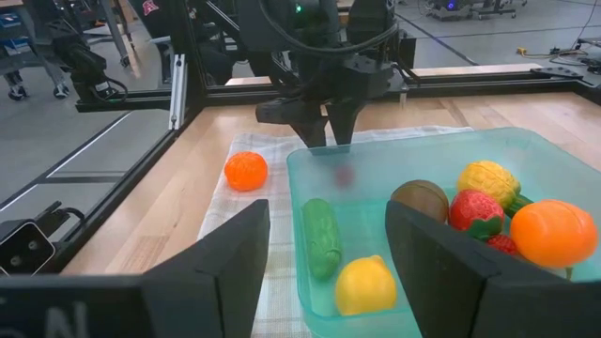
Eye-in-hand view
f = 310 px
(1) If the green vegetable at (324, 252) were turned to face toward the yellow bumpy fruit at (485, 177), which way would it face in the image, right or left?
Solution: right
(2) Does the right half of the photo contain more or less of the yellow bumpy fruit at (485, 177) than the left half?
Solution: more
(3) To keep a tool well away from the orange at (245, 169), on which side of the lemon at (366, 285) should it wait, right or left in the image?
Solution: right
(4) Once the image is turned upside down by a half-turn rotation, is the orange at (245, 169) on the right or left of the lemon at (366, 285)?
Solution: right
